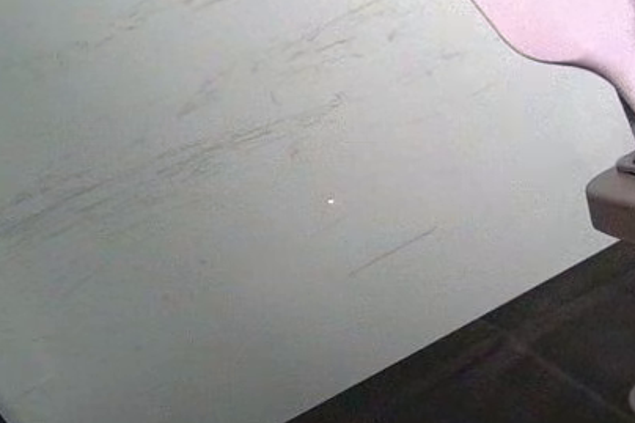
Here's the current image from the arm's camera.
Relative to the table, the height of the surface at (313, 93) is 179 millimeters.
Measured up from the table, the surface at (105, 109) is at 243 millimeters.
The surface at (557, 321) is 0 millimeters above the table.
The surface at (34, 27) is 330 millimeters above the table.
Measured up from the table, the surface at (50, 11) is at 337 millimeters.
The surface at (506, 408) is 0 millimeters above the table.
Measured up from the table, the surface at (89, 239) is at 138 millimeters.
